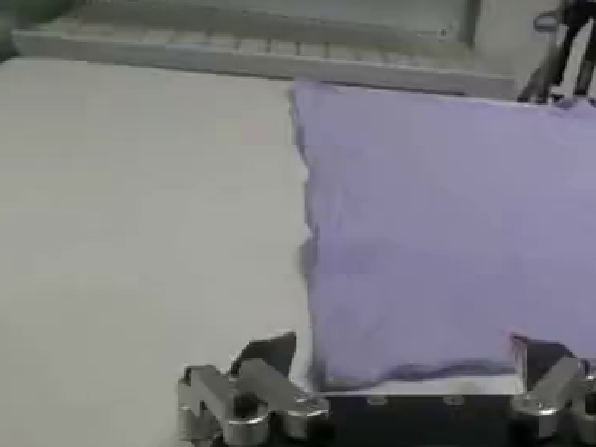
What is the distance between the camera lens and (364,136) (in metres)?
0.48

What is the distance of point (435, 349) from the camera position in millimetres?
244

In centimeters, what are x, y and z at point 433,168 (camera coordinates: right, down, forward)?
(11.2, -4.5, 42.8)

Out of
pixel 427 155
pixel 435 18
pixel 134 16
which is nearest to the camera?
pixel 427 155

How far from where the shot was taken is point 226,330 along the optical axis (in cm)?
25.0

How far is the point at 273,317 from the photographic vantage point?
0.26 m

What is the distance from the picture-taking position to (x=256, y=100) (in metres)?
0.55

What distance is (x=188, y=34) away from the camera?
1063 millimetres

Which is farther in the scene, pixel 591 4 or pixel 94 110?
pixel 591 4

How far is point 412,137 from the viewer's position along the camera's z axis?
0.49m

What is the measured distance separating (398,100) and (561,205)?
0.844ft

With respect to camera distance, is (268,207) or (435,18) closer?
(268,207)

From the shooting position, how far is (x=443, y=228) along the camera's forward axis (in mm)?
342

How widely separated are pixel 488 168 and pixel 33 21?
0.94 m

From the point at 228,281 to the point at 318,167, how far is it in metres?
0.16

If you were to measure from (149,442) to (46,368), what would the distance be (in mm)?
58

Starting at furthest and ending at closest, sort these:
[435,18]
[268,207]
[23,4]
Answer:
1. [435,18]
2. [23,4]
3. [268,207]

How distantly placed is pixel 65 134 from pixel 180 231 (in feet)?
0.57

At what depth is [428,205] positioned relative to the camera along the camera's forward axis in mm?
369

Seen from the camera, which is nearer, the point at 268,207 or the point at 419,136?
the point at 268,207

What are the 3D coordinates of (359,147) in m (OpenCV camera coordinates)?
(0.054, -0.065, 0.456)

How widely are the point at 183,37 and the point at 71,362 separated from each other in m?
0.91

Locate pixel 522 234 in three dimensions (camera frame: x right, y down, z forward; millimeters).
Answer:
(151, 8, 342)
